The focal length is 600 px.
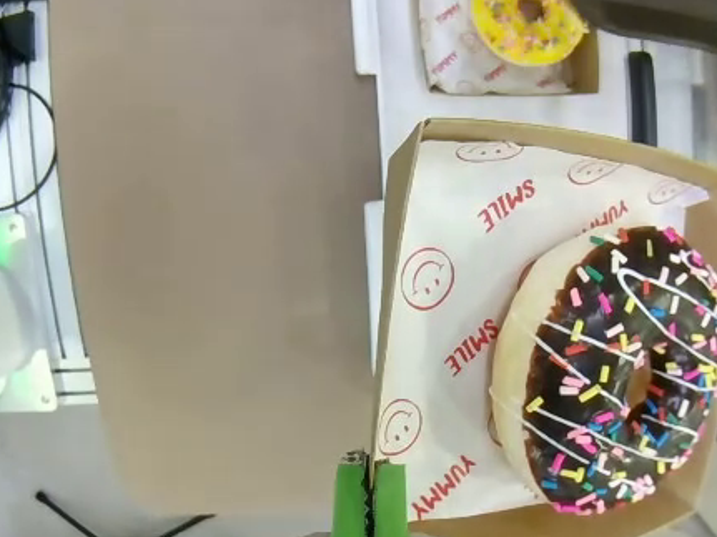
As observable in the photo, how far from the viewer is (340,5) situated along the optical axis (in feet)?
1.489

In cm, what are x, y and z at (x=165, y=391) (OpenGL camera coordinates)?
(-17.4, -10.9, -51.7)

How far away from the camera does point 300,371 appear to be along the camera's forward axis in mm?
520

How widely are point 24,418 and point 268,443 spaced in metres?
1.263

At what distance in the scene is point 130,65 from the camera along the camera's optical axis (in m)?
0.453

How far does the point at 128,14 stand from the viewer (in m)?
0.443

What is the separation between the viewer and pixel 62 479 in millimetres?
1494

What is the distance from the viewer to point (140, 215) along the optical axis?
0.481 metres

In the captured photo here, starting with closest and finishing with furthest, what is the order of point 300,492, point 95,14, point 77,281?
1. point 95,14
2. point 77,281
3. point 300,492

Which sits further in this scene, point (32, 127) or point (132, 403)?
point (32, 127)

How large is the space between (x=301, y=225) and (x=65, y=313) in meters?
0.333

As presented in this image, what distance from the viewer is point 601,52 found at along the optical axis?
466mm

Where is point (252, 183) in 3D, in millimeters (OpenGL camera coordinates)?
(-86, 70, -482)

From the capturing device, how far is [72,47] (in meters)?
0.445

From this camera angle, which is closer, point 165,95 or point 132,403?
point 165,95

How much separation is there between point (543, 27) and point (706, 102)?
0.171 meters

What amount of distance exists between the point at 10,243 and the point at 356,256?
408mm
